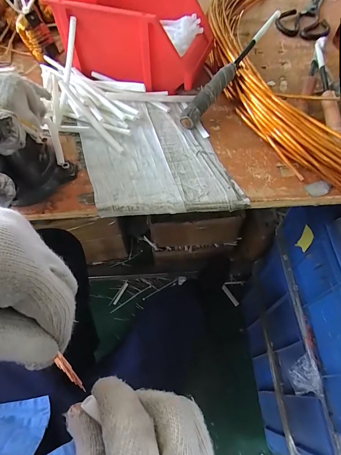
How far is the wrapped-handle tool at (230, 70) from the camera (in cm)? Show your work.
Opposite edges: (277, 10), (183, 127)
Physical size parallel to the image plane ≈ 25.1 cm
Size in the image = √((277 - 183)² + (127 - 10)²) = 150 px
Focal length ≈ 270 px
Distance from the camera = focal length · physical size / size in the image = 270 · 25.1 / 150 = 45.2 cm
